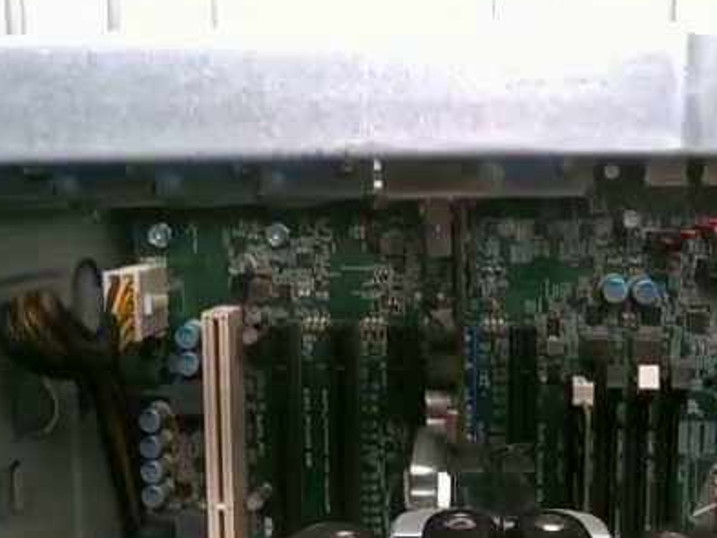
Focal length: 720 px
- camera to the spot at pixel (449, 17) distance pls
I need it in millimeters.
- I'd say 249 millimeters.
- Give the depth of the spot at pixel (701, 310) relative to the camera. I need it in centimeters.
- Estimated at 22.8 centimeters.
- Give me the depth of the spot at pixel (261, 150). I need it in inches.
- Approximately 3.7 inches.
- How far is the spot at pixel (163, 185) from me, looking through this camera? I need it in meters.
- Depth: 0.142 meters.
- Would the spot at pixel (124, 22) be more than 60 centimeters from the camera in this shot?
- No
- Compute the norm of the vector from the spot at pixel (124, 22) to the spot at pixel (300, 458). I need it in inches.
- Close to 6.6 inches.
